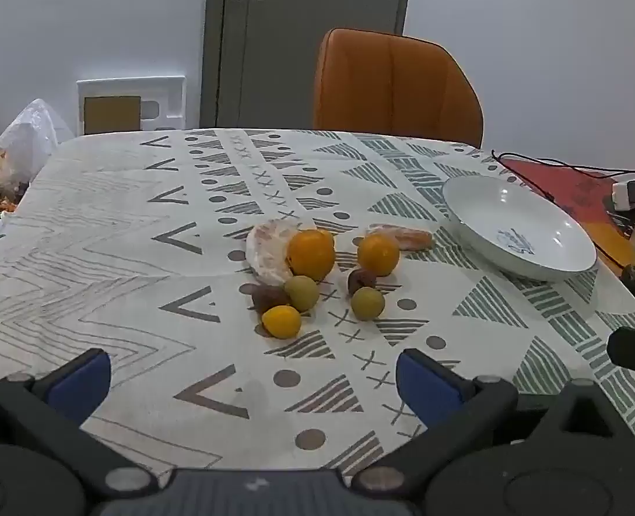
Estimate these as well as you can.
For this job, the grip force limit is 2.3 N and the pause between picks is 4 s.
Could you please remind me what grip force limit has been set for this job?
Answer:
The grip force limit is 2.3 N.
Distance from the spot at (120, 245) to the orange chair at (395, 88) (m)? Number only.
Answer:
0.814
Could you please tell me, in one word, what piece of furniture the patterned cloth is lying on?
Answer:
Table
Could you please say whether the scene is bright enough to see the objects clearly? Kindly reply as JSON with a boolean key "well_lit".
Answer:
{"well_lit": true}
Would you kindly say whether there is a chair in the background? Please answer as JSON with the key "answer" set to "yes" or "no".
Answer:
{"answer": "yes"}
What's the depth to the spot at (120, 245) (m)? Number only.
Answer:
0.353
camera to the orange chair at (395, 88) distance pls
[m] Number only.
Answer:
0.968
